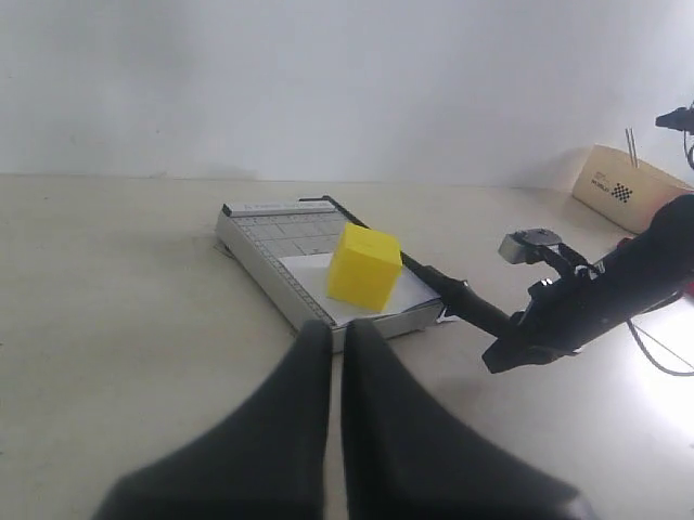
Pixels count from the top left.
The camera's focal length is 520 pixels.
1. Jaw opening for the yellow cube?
Just about 6.7 cm.
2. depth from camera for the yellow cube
Somewhere near 51.6 cm.
